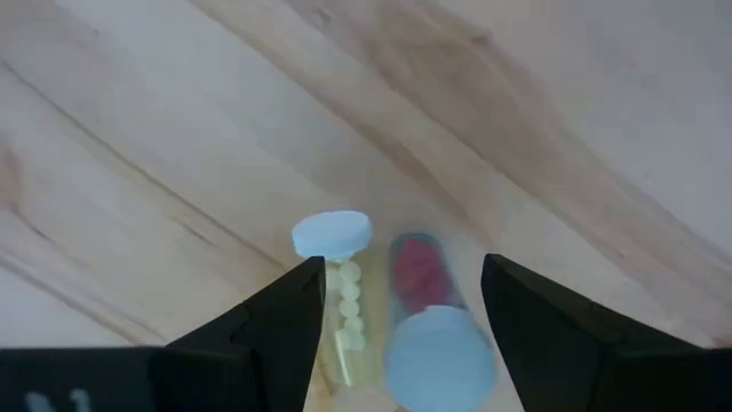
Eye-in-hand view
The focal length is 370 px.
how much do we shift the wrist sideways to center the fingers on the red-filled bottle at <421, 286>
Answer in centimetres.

0.5 right

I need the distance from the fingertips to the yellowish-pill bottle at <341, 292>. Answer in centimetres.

4.0

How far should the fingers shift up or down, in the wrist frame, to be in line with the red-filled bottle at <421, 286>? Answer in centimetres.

0.3 down

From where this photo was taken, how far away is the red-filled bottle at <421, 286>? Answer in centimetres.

10.7

